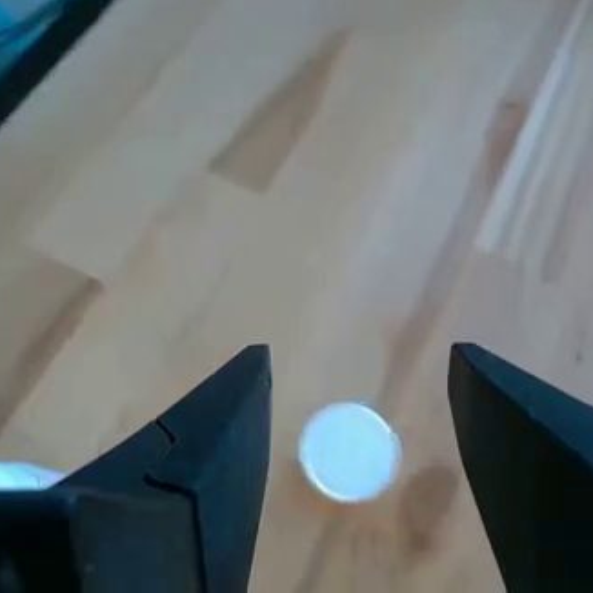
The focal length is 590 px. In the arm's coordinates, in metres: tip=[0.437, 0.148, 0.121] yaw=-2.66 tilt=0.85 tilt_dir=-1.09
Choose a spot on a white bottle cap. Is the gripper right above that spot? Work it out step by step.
White bottle cap: at (350, 452)
Spot straight below the gripper: (350, 436)
Error right in the picture ≈ -0.001 m
Error up in the picture ≈ -0.004 m
Picture right, in the arm's axes = (cos(yaw), sin(yaw)) = (cos(-2.66), sin(-2.66)) = (-0.886, -0.463)
Picture up, in the arm's axes = (-sin(yaw), cos(yaw)) = (0.463, -0.886)
Move = error right × picture right + error up × picture up = -0.001 × (-0.886, -0.463) + (-0.004) × (0.463, -0.886) = (-0.001, 0.004) m
Goal = tip + move = (0.437, 0.148) + (-0.001, 0.004) = (0.436, 0.152) m
Distance to move = √((-0.001)² + 0.004²) = 0.004 m
Lined up (within 0.02 m)? 0.004 < 0.02, so yes
